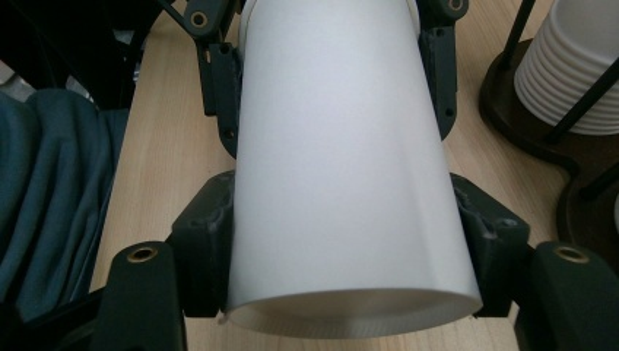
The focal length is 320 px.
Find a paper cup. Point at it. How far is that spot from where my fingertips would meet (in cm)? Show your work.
Where the fingertips would meet: at (333, 193), depth: about 11.2 cm
Paper cup: at (351, 268), depth: about 5.5 cm
Forward = object depth - fingertip depth = 5.5 - 11.2 = -5.7 cm
Right of the fingertips: about -0.2 cm
Down from the fingertips: about 1.0 cm
Distance = sqrt(forward^2 + right^2 + down^2) = sqrt((-5.7)^2 + (-0.2)^2 + 1.0^2) = 5.8 cm
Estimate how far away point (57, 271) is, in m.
0.195
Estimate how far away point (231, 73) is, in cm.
10.5
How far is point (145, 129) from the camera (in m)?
0.260
